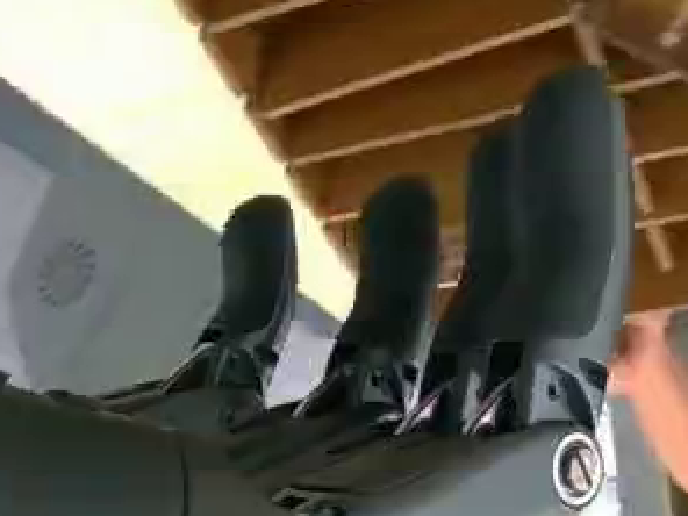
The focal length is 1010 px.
<question>Could you work out the distance between the surface at <686, 142> and the surface at <679, 170>? Roughly is fine.</question>
<answer>24 millimetres</answer>
<question>The surface at <656, 22> and the surface at <342, 159>: which one is nearer to the camera?</question>
<answer>the surface at <656, 22></answer>
<question>Work out how far the surface at <679, 170> is from the camera's viewpoint. Roughly is fine.</question>
<answer>295 millimetres</answer>
<question>Which is nearer in depth, the surface at <686, 142> or the surface at <19, 68>?</question>
<answer>the surface at <686, 142></answer>
<question>How far from the camera would you say the surface at <303, 108> is? Roughly is fine.</question>
<answer>313 millimetres</answer>
<question>the depth at the surface at <533, 8>? Roughly is fine.</question>
<answer>258 millimetres</answer>
<question>What is the true 3D distance from the surface at <19, 68> to the surface at <342, 159>? Roughly is fine.</question>
<answer>184 millimetres</answer>
